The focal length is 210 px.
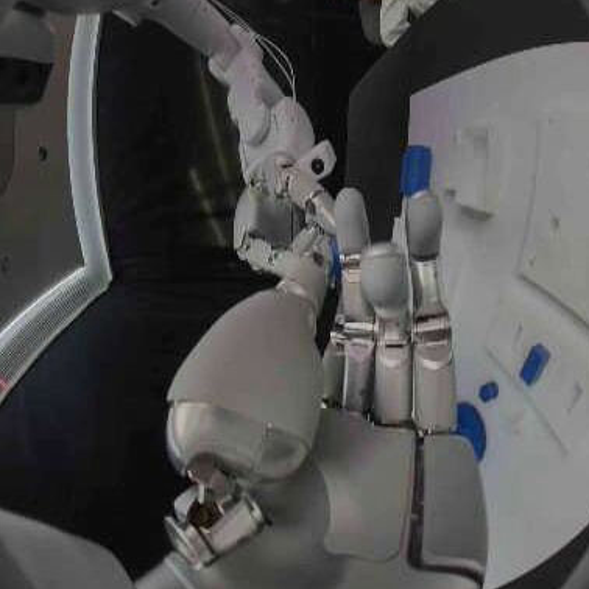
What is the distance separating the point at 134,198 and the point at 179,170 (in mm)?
527

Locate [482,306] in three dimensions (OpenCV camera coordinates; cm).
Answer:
(18.6, 1.1, 15.8)

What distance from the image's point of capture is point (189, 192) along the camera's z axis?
3.986 ft

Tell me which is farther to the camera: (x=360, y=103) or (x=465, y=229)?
(x=360, y=103)

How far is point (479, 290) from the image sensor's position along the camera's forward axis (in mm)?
162

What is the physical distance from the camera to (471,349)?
0.172 meters

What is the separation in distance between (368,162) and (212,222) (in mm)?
1121

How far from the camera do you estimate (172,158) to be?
108.6cm

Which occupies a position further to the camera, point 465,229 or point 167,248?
point 167,248

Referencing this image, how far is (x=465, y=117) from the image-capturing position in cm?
14.8

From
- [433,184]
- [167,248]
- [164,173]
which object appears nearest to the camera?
[433,184]

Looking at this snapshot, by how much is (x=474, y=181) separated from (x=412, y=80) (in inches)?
8.16

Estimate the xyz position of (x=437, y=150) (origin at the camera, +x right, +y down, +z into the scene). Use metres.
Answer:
(0.183, -0.148, 0.206)

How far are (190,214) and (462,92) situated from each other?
1482mm

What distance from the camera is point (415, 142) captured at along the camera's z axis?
0.251m

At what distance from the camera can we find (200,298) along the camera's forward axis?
1.472m

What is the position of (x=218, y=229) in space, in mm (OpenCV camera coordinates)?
(-508, -344, 1327)

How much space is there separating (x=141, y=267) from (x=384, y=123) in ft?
6.739

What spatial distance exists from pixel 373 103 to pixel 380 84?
0.175 feet

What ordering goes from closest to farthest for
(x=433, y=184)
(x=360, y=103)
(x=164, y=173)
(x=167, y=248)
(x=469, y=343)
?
(x=469, y=343) < (x=433, y=184) < (x=360, y=103) < (x=164, y=173) < (x=167, y=248)

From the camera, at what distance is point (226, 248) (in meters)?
1.395

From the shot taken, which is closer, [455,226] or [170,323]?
[455,226]

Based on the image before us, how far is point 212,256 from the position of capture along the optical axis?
144.8 cm
